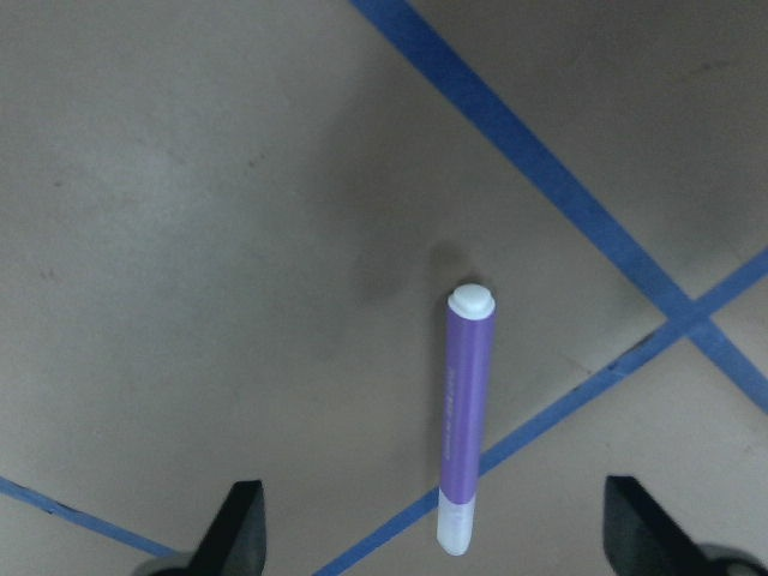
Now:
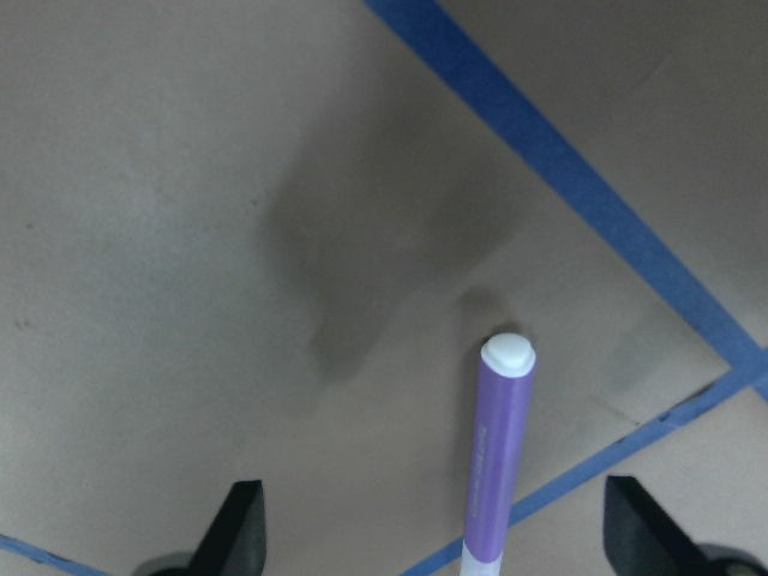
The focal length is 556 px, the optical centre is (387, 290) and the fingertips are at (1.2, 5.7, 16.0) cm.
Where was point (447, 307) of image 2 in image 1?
[419, 261]
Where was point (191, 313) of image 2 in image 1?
[196, 265]
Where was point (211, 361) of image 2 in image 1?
[213, 311]
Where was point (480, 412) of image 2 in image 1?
[449, 355]
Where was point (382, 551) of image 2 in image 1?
[366, 501]
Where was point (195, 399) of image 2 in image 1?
[197, 347]
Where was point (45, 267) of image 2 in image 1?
[69, 221]
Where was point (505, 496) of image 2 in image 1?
[474, 438]
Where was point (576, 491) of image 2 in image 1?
[539, 439]
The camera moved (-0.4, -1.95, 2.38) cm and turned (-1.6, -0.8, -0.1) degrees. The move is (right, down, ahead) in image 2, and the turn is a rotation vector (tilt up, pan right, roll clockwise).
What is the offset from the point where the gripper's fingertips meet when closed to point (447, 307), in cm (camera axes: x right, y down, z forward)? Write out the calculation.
In image 1: (419, 261)
Lens distortion: small
Without the rotation = (419, 261) rotated by (1.6, 0.8, 0.1) degrees = (427, 245)
Parallax in y = 245 - 307 = -62 px
Pixels from centre = 245 - 290 = -45 px
Depth = (focal length * move down - pixels from centre * move ahead) / parallax = (556 * (-1.95) - (-45) * 2.38) / (-62) = (-1084.2 - (-107.1)) / (-62) = -977.1 / (-62) = 15.8 cm
Right of the camera = (x - centre x) * depth / focal length = (447 - 387) * 15.8 / 556 = 1.7 cm
Down from the camera = (y - centre y) * depth / focal length = (307 - 290) * 15.8 / 556 = 0.5 cm
Offset = (right, down, depth) - fingertips = (1.7, 0.5, 15.8) - (1.2, 5.7, 16.0) = (0.5, -5.2, -0.2) cm
Between the fingers? no
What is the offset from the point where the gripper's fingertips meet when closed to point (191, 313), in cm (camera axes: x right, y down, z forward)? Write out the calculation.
In image 1: (196, 265)
Lens distortion: small
Without the rotation = (196, 265) rotated by (1.6, 0.8, 0.1) degrees = (204, 249)
Parallax in y = 249 - 313 = -64 px
Pixels from centre = 249 - 290 = -41 px
Depth = (focal length * move down - pixels from centre * move ahead) / parallax = (556 * (-1.95) - (-41) * 2.38) / (-64) = (-1084.2 - (-97.58)) / (-64) = -986.62 / (-64) = 15.4 cm
Right of the camera = (x - centre x) * depth / focal length = (191 - 387) * 15.4 / 556 = -5.4 cm
Down from the camera = (y - centre y) * depth / focal length = (313 - 290) * 15.4 / 556 = 0.6 cm
Offset = (right, down, depth) - fingertips = (-5.4, 0.6, 15.4) - (1.2, 5.7, 16.0) = (-6.6, -5.1, -0.6) cm
Between the fingers? no
